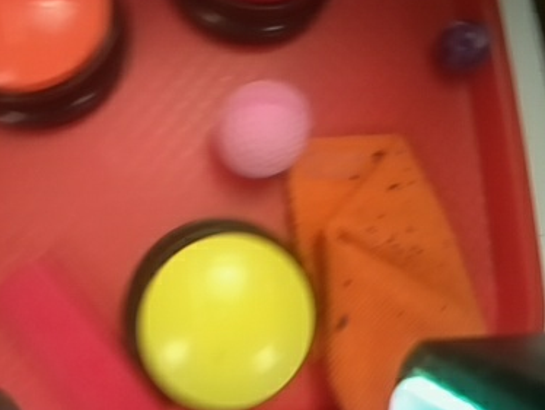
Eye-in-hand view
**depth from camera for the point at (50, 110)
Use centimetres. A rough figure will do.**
That's 21 cm.

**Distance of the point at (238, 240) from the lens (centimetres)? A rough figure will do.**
20 cm from the camera.

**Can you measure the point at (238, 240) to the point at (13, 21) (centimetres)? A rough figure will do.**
Approximately 13 cm.

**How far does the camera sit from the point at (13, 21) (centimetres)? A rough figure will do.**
19 cm from the camera.

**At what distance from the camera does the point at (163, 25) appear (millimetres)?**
Estimated at 237 mm.

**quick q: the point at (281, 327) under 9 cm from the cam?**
no

